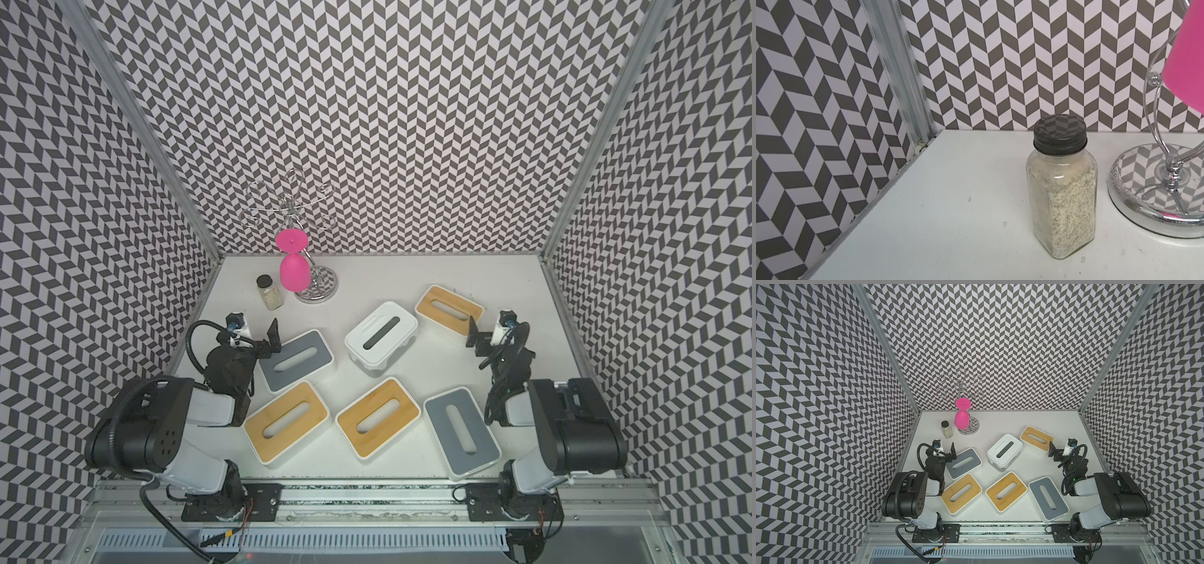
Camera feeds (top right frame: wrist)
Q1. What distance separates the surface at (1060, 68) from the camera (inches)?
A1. around 16.8 in

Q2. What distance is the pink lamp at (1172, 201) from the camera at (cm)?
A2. around 24.4 cm

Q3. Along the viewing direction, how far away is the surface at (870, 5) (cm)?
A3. around 45.2 cm

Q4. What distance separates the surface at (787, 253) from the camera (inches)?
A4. around 14.7 in

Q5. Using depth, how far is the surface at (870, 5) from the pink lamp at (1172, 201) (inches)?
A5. around 18.1 in

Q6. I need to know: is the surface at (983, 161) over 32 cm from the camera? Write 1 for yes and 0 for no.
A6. 1

